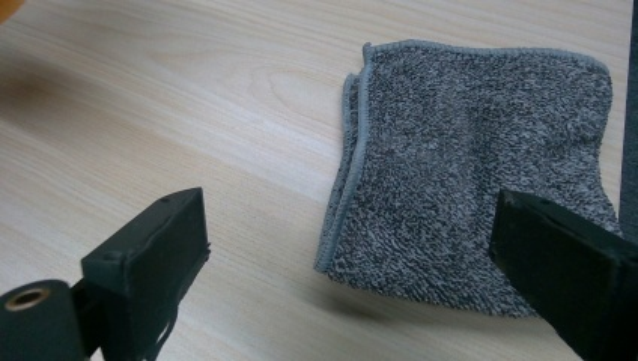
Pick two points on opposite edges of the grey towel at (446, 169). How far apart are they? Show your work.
True size ≈ 12.9 cm
Opposite edges: (343, 153), (607, 196)
Apparent size = sqrt((607 - 343)^2 + (196 - 153)^2) = 267 px
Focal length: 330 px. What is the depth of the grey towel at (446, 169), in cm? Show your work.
Depth = focal length * true size / apparent size = 330 * 12.9 / 267 = 15.9 cm
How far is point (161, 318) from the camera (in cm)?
7.0
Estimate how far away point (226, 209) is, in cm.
17.7
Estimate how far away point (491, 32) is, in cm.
23.2
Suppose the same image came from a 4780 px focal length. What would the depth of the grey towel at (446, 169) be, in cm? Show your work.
Depth = focal length * true size / apparent size = 4780 * 12.9 / 267 = 230.9 cm
